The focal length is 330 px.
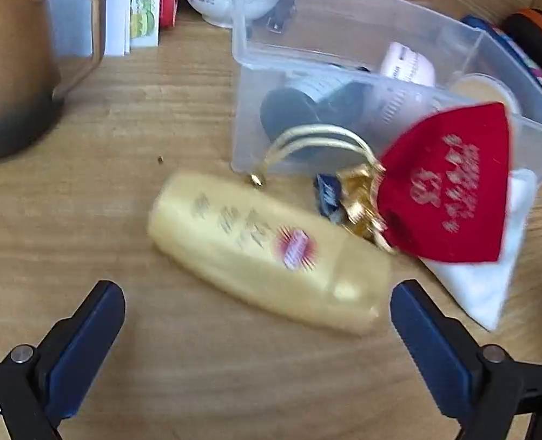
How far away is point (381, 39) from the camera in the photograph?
26.1 cm

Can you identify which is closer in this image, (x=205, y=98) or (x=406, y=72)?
(x=406, y=72)

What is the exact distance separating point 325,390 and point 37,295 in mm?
132

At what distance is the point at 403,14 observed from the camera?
23.8 cm

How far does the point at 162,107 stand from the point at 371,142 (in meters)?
0.131

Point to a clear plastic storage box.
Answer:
(501, 57)

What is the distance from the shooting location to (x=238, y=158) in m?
0.171

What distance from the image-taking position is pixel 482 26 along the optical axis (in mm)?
334

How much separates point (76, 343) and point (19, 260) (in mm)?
86

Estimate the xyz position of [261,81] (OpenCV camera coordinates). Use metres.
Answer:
(-0.004, -0.056, 0.127)

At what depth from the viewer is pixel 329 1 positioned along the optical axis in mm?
230

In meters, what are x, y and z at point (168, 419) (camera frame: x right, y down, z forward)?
(-0.038, 0.078, 0.108)

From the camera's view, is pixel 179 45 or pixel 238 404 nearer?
pixel 238 404

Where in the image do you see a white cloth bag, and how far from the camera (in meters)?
(494, 284), 0.157 meters

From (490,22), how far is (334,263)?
1.658 ft

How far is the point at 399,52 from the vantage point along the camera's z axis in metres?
0.173

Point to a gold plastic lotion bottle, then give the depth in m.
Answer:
(267, 254), 0.128 m

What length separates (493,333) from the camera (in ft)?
0.512

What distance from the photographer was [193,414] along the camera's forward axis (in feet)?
0.365

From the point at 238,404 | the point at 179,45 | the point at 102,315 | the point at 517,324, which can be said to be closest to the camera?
the point at 102,315
